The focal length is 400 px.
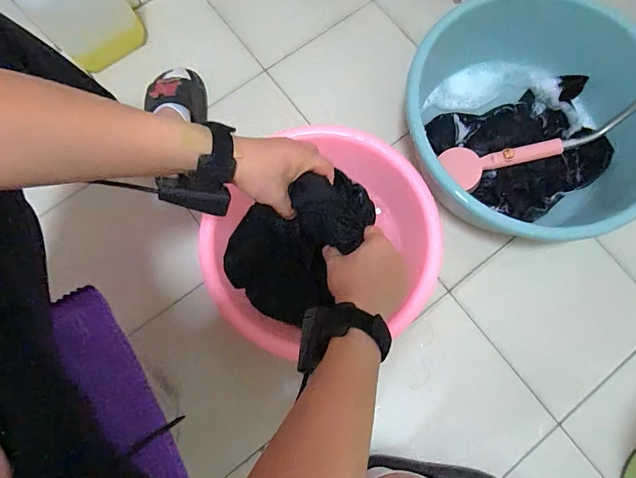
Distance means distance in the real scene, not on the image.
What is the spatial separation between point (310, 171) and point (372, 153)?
0.753 feet

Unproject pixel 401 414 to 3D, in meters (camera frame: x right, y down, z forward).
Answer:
(0.146, 0.302, 0.680)

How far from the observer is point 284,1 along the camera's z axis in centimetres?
101.3

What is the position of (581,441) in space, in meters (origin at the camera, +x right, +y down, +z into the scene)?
(0.469, 0.359, 0.678)

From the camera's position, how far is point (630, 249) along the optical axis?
2.448 feet

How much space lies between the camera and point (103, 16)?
0.81 m

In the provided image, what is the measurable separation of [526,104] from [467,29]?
20.7cm

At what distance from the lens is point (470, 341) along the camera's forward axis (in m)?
0.70

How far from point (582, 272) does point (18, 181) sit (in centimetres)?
83.5

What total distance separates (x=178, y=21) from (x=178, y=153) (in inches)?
29.76

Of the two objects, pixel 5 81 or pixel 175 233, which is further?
pixel 175 233

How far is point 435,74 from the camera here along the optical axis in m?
0.79

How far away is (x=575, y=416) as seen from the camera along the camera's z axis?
0.69 m

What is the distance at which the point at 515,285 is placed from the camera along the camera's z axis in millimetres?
735

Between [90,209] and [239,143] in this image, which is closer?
[239,143]

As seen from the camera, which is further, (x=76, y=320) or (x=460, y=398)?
(x=460, y=398)

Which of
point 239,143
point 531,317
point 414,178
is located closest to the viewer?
point 239,143

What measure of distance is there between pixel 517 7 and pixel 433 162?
31.7cm

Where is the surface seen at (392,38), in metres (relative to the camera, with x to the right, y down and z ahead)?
(0.167, -0.447, 0.880)

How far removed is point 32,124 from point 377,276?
1.017ft

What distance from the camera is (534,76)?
0.80 metres

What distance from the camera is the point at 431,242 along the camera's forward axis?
636 mm

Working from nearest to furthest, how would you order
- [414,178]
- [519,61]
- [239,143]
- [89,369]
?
[239,143], [89,369], [414,178], [519,61]
